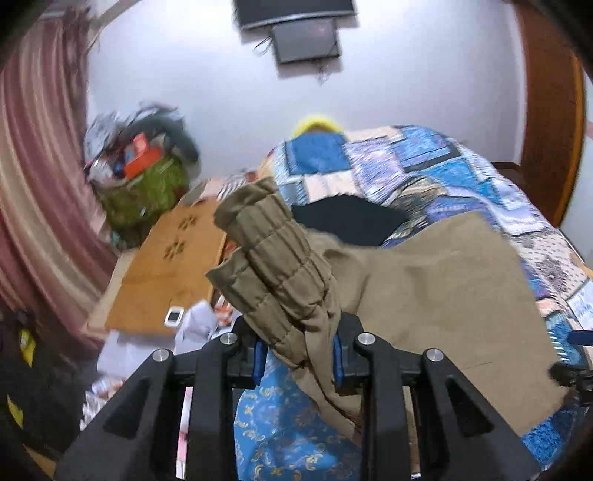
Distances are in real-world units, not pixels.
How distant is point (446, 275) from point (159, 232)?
2.629 ft

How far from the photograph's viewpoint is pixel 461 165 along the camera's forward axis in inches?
22.28

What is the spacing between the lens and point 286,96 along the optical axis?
1296 millimetres

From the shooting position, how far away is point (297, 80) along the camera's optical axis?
1.228 metres

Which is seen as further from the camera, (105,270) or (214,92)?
(214,92)

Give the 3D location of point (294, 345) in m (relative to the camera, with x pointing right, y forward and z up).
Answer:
(-0.001, 0.084, -0.043)

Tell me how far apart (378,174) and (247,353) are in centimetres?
70.2

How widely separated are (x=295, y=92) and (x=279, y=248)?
1.542 m

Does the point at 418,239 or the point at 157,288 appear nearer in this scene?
the point at 418,239

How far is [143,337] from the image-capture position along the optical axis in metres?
0.444

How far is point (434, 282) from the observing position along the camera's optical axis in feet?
0.698

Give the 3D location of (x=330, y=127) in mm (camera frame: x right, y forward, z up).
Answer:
(228, 1421, 764)

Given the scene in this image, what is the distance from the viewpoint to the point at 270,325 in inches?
3.15

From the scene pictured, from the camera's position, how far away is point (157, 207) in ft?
4.070

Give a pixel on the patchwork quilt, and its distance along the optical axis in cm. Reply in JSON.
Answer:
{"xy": [426, 166], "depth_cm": 63.8}

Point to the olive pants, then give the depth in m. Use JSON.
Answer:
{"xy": [426, 289], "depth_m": 0.210}

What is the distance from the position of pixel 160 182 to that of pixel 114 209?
455 mm

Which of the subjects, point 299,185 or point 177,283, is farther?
point 299,185

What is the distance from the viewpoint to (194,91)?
3.969 ft

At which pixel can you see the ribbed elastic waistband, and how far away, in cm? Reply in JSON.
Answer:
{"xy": [267, 252], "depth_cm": 7.9}
